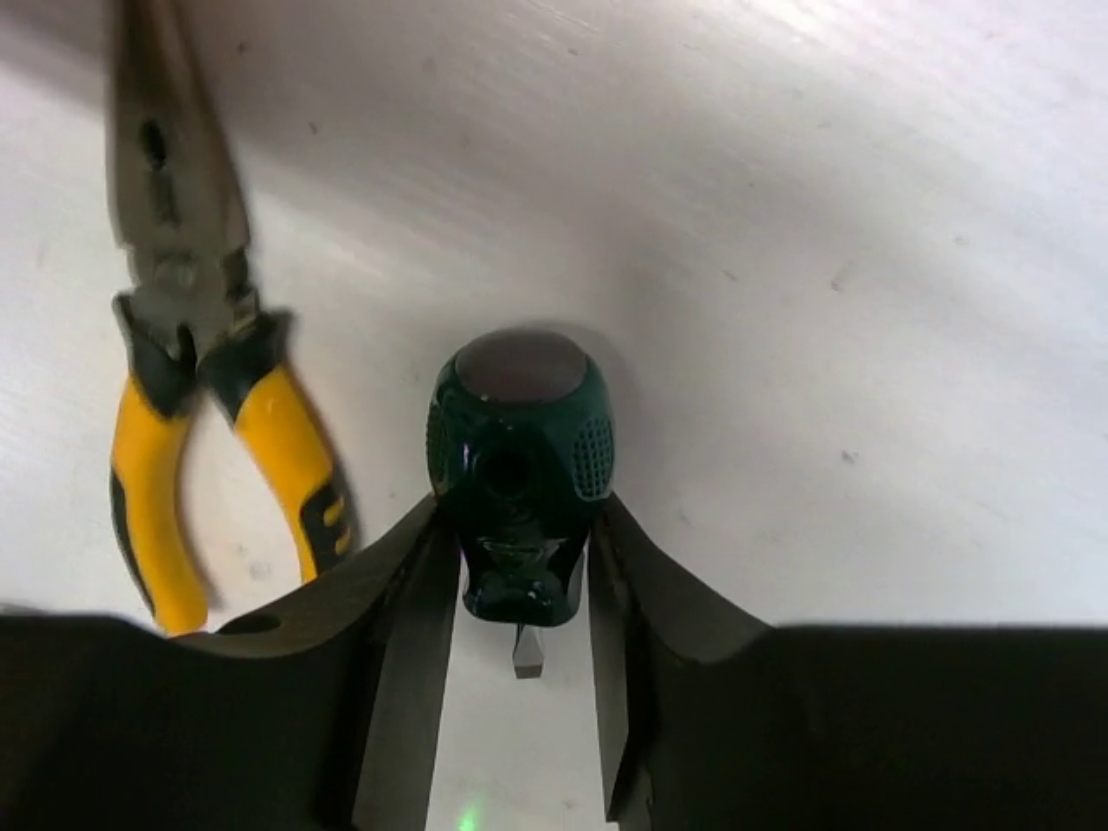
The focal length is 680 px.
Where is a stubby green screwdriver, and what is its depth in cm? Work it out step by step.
Position in the image: (520, 442)
Endpoints: (438, 502), (603, 502)
Size in the image = 603 - 438 = 165 px
Actual size: about 3.1 cm
Distance = focal length * actual size / size in the image = 680 * 3.1 / 165 = 12.8 cm
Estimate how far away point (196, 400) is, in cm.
14.9
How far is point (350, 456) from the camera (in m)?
0.160
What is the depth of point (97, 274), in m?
0.141
